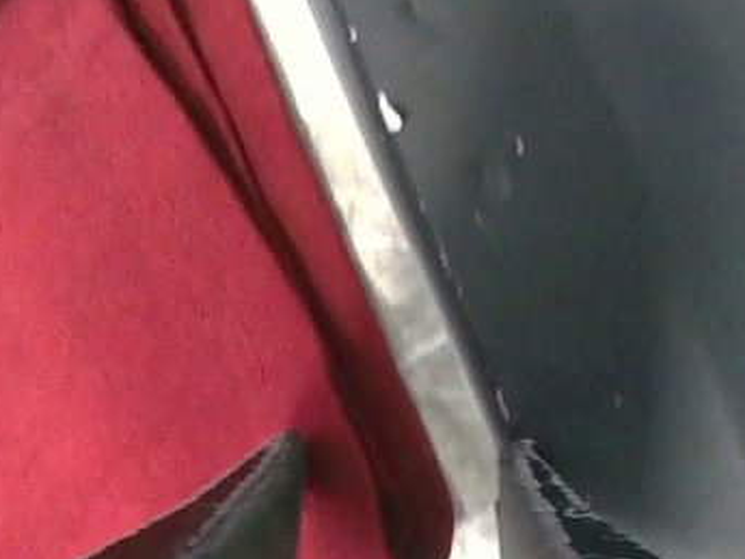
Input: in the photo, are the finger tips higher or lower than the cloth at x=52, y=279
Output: lower
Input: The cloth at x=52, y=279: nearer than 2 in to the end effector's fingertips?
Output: nope
